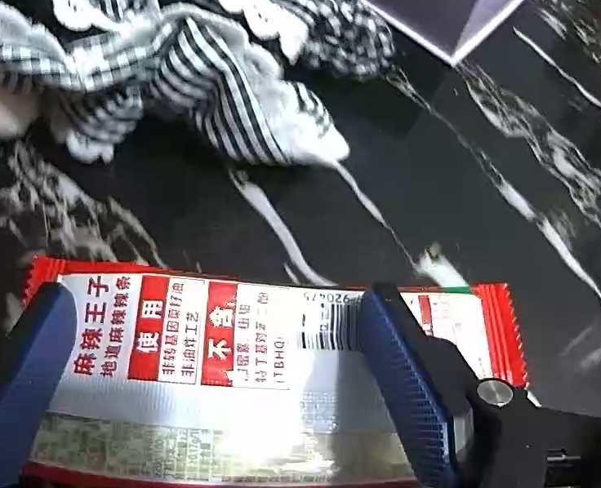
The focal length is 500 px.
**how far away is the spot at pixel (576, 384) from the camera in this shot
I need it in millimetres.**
The camera is 142 millimetres from the spot at pixel (576, 384).

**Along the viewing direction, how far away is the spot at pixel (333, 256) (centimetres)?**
The depth is 14.6 centimetres.

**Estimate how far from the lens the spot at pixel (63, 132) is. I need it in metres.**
About 0.140 metres from the camera.

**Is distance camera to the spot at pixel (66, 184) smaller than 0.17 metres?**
Yes

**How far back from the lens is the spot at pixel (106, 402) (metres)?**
Roughly 0.107 metres.

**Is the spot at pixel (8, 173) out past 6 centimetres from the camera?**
Yes

